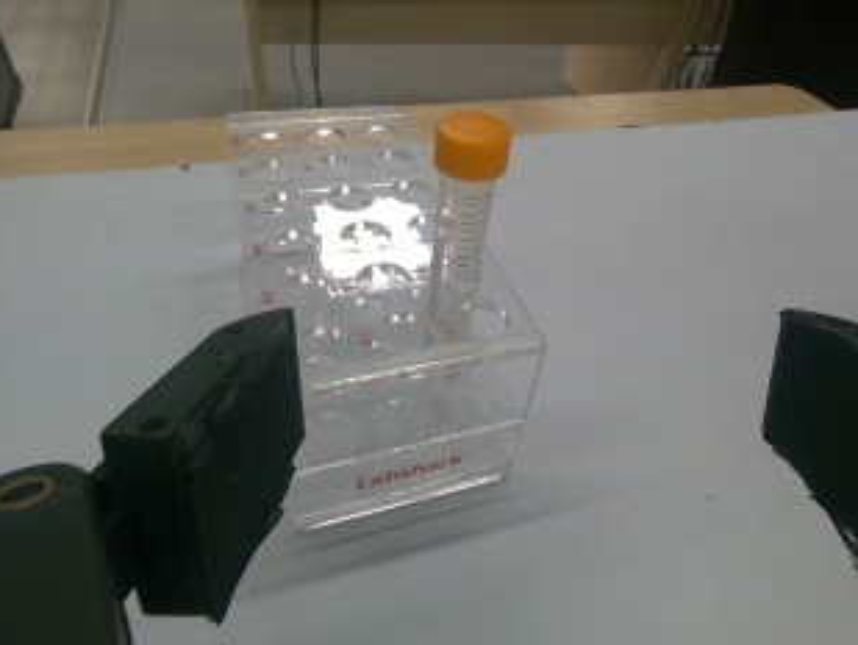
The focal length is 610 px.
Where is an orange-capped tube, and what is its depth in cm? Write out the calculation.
Location: (473, 137)
Edges: (465, 339), (473, 111)
Span in pixels = sqrt((473 - 465)^2 + (339 - 111)^2) = 228 px
Real span ≈ 6.4 cm
Distance from the camera = focal length * real span / span in pixels = 610 * 6.4 / 228 = 17.1 cm
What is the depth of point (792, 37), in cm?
128.4
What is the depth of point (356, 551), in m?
0.200
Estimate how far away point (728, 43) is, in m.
1.370
